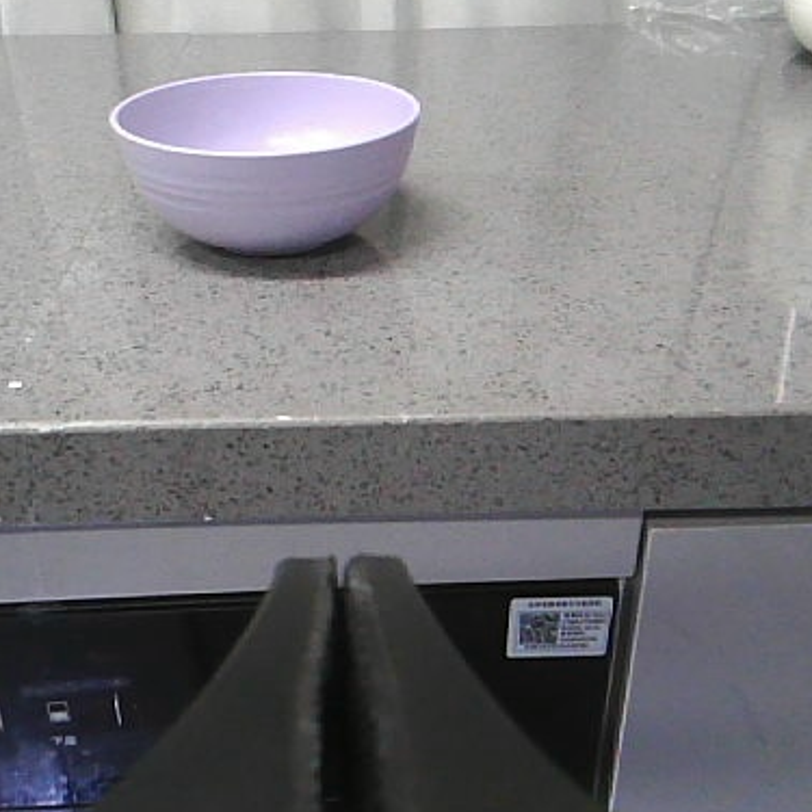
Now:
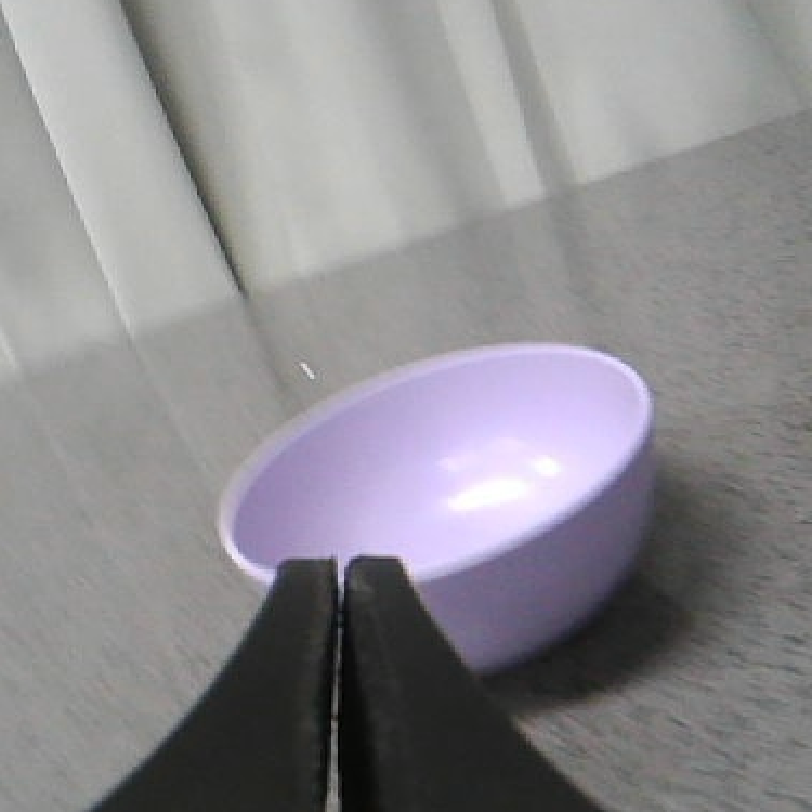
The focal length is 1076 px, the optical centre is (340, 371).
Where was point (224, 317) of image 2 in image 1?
[96, 40]
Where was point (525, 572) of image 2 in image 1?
[308, 173]
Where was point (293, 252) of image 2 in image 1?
[171, 9]
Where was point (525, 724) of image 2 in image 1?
[280, 284]
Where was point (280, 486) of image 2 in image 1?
[150, 114]
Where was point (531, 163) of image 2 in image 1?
out of view
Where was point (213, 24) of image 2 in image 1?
out of view
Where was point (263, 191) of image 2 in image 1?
out of view
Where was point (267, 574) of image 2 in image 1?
[139, 141]
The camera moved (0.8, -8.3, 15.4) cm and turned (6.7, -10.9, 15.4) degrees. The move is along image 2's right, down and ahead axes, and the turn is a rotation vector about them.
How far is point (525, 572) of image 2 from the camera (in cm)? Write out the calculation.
Same point in image 1: (308, 173)
Lens distortion: small
Corrected for the turn = (308, 173) rotated by (-6.7, 10.9, -15.4) degrees = (476, 287)
Shift in y = 287 - 572 = -285 px
Pixels from centre = 287 - 371 = -84 px
Depth = (focal length * move down - pixels from centre * move ahead) / shift = (1076 * (-8.3) - (-84) * 15.4) / (-285) = (-8930.8 - (-1293.6)) / (-285) = -7637.2 / (-285) = 26.8 cm
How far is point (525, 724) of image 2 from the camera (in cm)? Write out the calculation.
Same point in image 1: (280, 284)
Lens distortion: small
Corrected for the turn = (280, 284) rotated by (-6.7, 10.9, -15.4) degrees = (479, 400)
Shift in y = 400 - 724 = -324 px
Pixels from centre = 400 - 371 = 29 px
Depth = (focal length * move down - pixels from centre * move ahead) / shift = (1076 * (-8.3) - 29 * 15.4) / (-324) = (-8930.8 - 446.6) / (-324) = -9377.4 / (-324) = 28.9 cm
